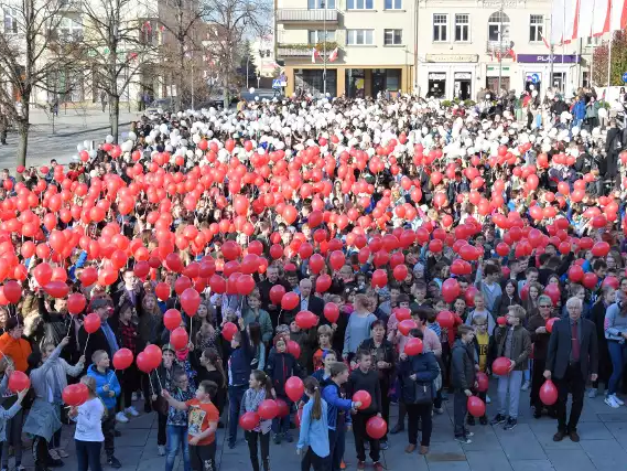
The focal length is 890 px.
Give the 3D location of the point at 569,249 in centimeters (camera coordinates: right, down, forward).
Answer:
(372, 21, 1292)

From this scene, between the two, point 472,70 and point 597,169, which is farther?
point 472,70

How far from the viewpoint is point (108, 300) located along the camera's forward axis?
9757 millimetres

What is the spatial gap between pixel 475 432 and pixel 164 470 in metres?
3.33

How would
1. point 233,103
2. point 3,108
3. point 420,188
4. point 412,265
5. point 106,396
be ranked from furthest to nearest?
1. point 233,103
2. point 3,108
3. point 420,188
4. point 412,265
5. point 106,396

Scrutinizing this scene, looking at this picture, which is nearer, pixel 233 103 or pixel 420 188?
pixel 420 188

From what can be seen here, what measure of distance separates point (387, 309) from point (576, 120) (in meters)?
17.3

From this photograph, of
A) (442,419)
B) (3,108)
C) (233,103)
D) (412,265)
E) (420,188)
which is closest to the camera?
(442,419)

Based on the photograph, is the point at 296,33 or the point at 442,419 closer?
the point at 442,419

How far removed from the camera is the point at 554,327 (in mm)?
9219

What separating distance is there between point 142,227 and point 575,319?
778 cm

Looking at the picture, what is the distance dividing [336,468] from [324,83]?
166 ft

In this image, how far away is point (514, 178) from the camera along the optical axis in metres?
19.3

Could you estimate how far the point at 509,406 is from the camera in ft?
31.7

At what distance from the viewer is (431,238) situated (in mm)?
13932

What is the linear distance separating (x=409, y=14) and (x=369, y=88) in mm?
5837

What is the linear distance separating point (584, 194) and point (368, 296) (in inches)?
327

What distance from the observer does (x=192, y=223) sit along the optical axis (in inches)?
583

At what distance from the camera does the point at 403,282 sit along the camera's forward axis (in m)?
11.5

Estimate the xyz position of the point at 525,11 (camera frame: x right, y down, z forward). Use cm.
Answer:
(1365, -1443, 5733)

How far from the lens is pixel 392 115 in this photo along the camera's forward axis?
95.7ft

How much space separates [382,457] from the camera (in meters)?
9.05

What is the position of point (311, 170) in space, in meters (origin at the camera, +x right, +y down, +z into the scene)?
(-0.05, -1.35, 18.42)
